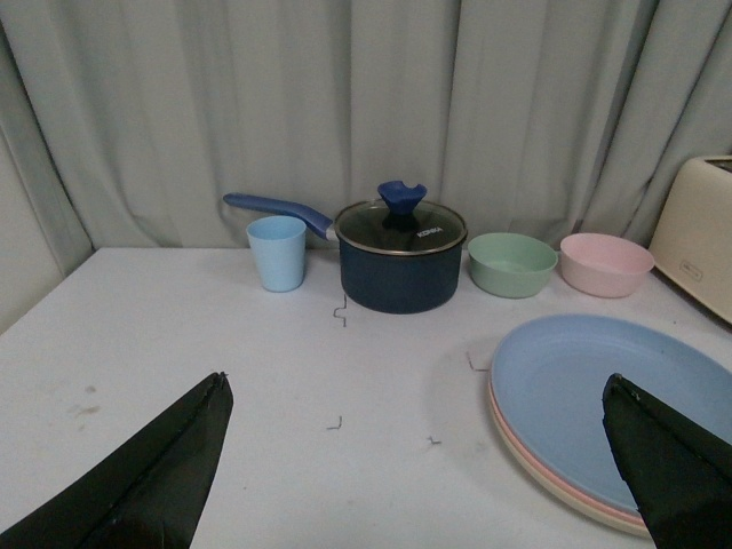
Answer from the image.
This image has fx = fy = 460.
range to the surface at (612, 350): 482 mm.
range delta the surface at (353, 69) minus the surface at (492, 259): -126 mm.
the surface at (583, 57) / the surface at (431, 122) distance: 194 mm.
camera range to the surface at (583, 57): 545 mm.
